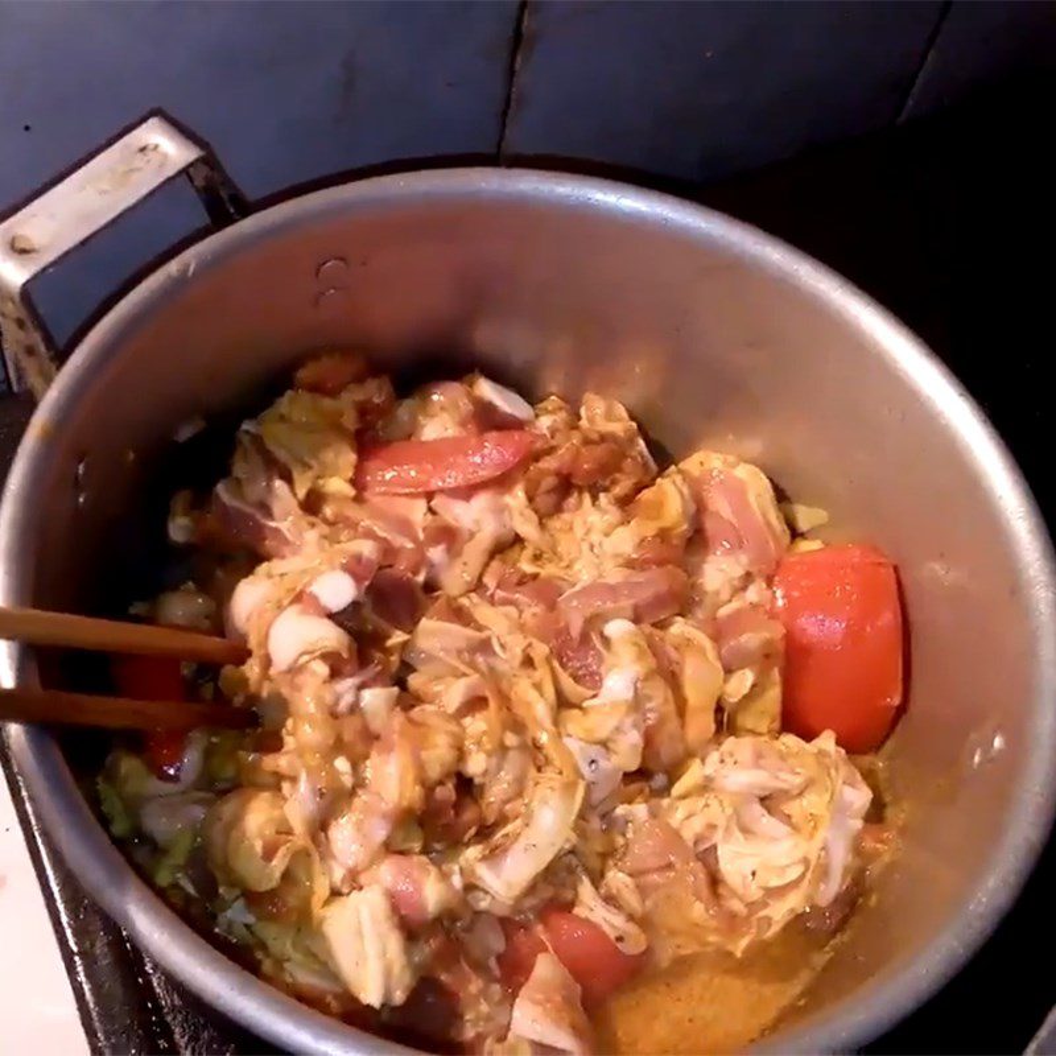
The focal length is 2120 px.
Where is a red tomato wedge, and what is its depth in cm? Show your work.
Pixel: (840, 643)
Edges: (834, 548), (850, 751)
Apparent size = √((850 - 834)² + (751 - 548)²) = 204 px
True size ≈ 5.0 cm
Depth = focal length × true size / apparent size = 2120 × 5.0 / 204 = 52.0 cm
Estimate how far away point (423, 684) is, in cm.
49.3
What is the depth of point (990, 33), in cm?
60.5
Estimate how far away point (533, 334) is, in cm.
53.3
